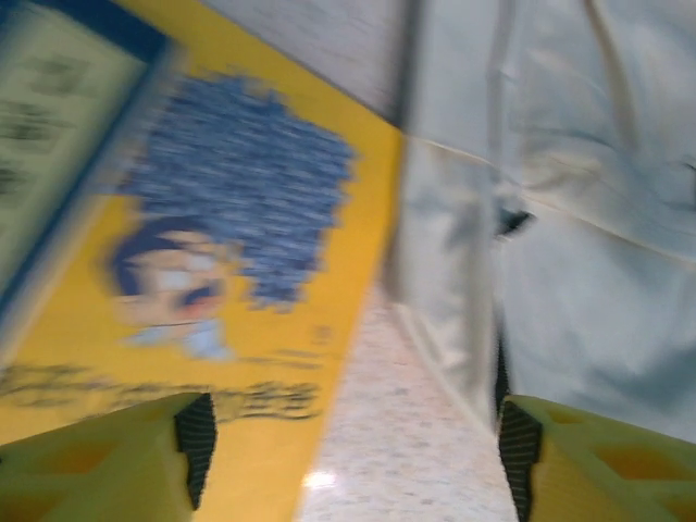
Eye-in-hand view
farther from lens, the point at x=424, y=90 or the point at x=117, y=213 ... the point at x=424, y=90
the point at x=642, y=362 observed depth ... 0.298 meters
camera range to the point at x=232, y=202 ... 0.170 meters
sensor-to-point at x=49, y=378 distance ... 0.143 meters
d(the point at x=630, y=69, the point at x=117, y=213) ... 0.305 meters
line length the point at x=642, y=362 to the point at x=49, y=378 ... 0.349 meters
